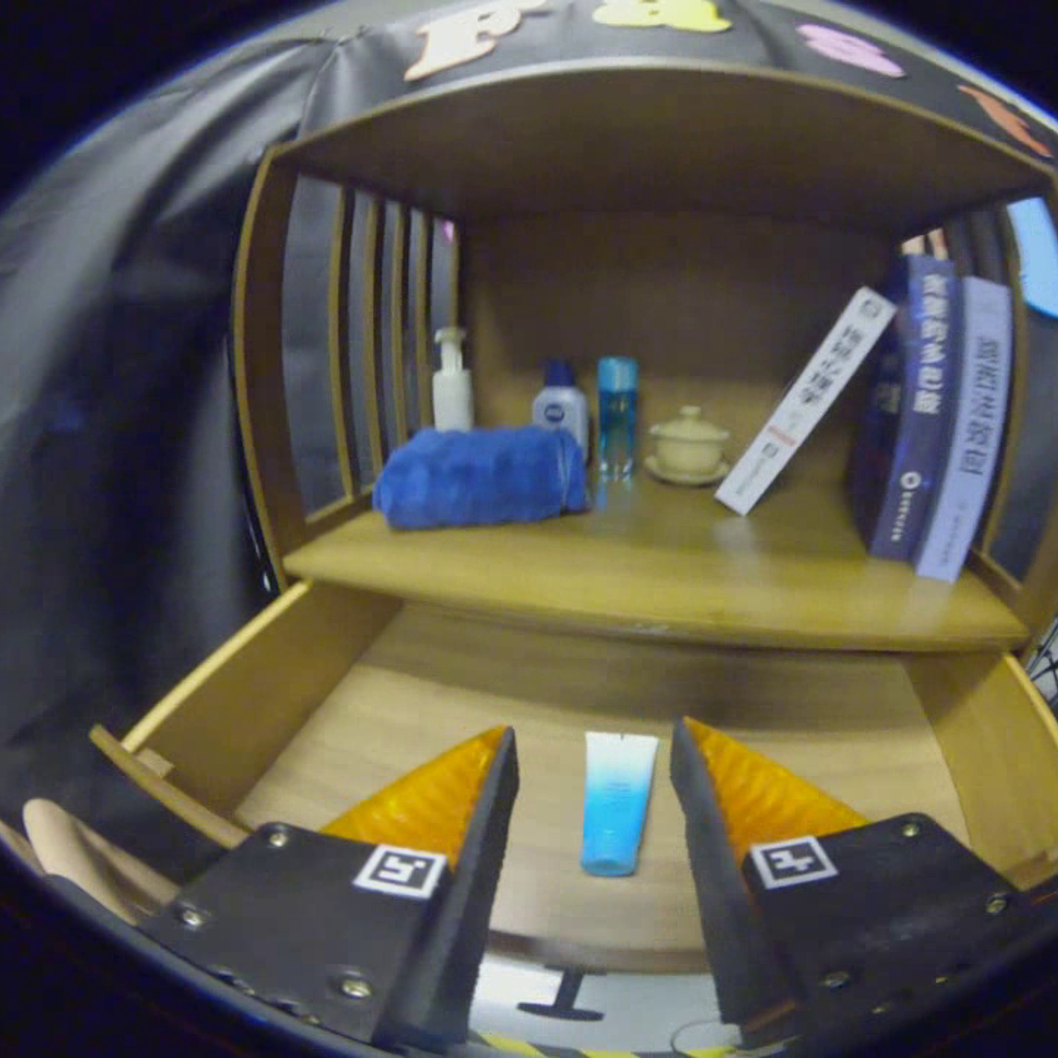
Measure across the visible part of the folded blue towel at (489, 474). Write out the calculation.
Actual span ≈ 16.0 cm
Opposite edges: (378, 482), (583, 468)
Span in the image = √((583 - 378)² + (482 - 468)²) = 205 px
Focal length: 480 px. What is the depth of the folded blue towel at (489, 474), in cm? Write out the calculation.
Depth = focal length × actual span / span in the image = 480 × 16.0 / 205 = 37.5 cm
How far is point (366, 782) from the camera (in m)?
0.25
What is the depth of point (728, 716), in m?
0.32
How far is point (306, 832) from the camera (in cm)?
6.6
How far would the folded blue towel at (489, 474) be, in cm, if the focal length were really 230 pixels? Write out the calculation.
Depth = focal length × actual span / span in the image = 230 × 16.0 / 205 = 18.0 cm
